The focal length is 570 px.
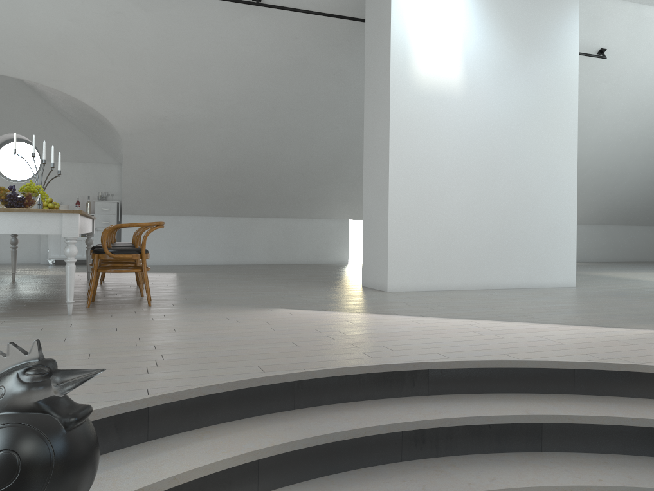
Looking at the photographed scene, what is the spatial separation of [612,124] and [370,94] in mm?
6347

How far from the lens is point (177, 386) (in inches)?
95.6

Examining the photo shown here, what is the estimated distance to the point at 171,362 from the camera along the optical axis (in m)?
2.85

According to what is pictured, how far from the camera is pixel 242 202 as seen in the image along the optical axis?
1053 centimetres

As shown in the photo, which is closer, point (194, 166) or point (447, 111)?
point (447, 111)

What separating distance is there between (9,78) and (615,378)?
9494 millimetres

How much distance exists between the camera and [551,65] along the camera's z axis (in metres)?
7.04

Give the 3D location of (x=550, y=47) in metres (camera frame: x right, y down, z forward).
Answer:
(2.79, -2.47, 7.03)

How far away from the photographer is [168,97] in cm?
820

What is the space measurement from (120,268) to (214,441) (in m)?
3.32

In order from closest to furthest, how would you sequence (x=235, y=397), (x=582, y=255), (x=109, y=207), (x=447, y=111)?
(x=235, y=397) → (x=447, y=111) → (x=109, y=207) → (x=582, y=255)

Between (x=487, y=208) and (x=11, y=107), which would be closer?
(x=487, y=208)

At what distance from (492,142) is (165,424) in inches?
217

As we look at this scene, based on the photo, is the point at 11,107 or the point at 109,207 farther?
the point at 109,207

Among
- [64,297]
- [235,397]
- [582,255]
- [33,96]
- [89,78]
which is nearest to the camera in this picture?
[235,397]

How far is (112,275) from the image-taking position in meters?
8.10

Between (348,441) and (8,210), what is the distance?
10.3 ft

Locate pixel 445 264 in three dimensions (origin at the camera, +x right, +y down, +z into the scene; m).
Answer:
(1.37, 0.21, 6.59)

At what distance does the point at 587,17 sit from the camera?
27.9 ft

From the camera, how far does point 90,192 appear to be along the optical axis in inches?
418

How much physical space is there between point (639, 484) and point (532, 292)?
14.1 feet

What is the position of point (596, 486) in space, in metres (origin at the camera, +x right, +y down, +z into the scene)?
(1.09, 0.97, 2.33)

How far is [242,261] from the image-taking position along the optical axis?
35.8 ft
